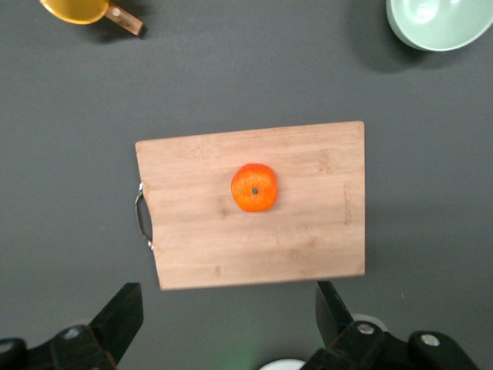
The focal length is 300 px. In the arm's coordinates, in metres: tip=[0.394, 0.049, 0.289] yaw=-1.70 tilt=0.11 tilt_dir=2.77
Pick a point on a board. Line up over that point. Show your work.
Board: pixel (201, 209)
Going straight down, the gripper lands at: (245, 202)
Gap right in the image ≈ -0.070 m
Gap up in the image ≈ -0.023 m
Image right, in the arm's axes = (cos(yaw), sin(yaw)) = (cos(-1.70), sin(-1.70)) = (-0.129, -0.992)
Image up, in the arm's axes = (-sin(yaw), cos(yaw)) = (0.992, -0.129)
Move = gap right × image right + gap up × image up = -0.070 × (-0.129, -0.992) + (-0.023) × (0.992, -0.129) = (-0.014, 0.072) m
New position = tip + move = (0.394, 0.049) + (-0.014, 0.072) = (0.380, 0.121) m
Length of the move = √((-0.014)² + 0.072²) = 0.073 m
Lined up already (within 0.02 m)? 0.073 ≥ 0.02, so no
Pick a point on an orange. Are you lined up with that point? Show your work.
Orange: pixel (254, 187)
Going straight down, the gripper lands at: (245, 202)
Gap right in the image ≈ 0.012 m
Gap up in the image ≈ 0.020 m
Image right, in the arm's axes = (cos(yaw), sin(yaw)) = (cos(-1.70), sin(-1.70)) = (-0.129, -0.992)
Image up, in the arm's axes = (-sin(yaw), cos(yaw)) = (0.992, -0.129)
Move = gap right × image right + gap up × image up = 0.012 × (-0.129, -0.992) + 0.020 × (0.992, -0.129) = (0.018, -0.014) m
New position = tip + move = (0.394, 0.049) + (0.018, -0.014) = (0.412, 0.035) m
Length of the move = √(0.018² + (-0.014)²) = 0.023 m
Lined up (within 0.02 m)? 0.023 ≥ 0.02, so no
